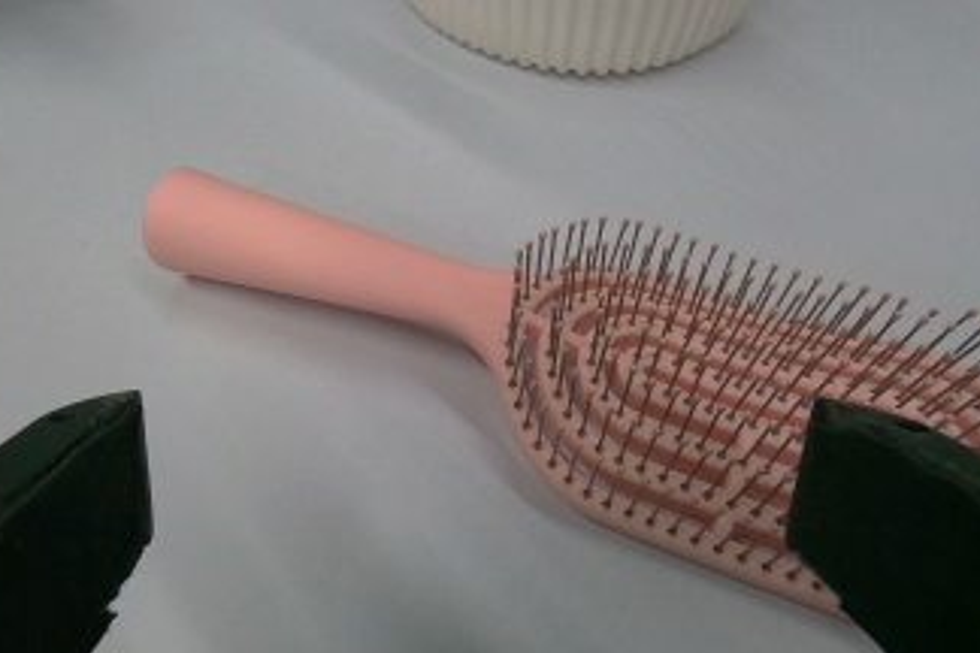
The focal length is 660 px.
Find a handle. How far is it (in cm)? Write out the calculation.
Location: (225, 234)
Opposite edges: (315, 298), (341, 221)
Apparent span = sqrt((341 - 315)^2 + (298 - 221)^2) = 81 px
Physical span: about 2.2 cm
Depth = focal length * physical span / apparent span = 660 * 2.2 / 81 = 17.9 cm
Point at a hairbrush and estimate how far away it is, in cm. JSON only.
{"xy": [663, 346], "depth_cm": 16.3}
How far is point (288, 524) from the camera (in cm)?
15.5
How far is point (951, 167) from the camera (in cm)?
20.3
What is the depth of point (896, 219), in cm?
19.3
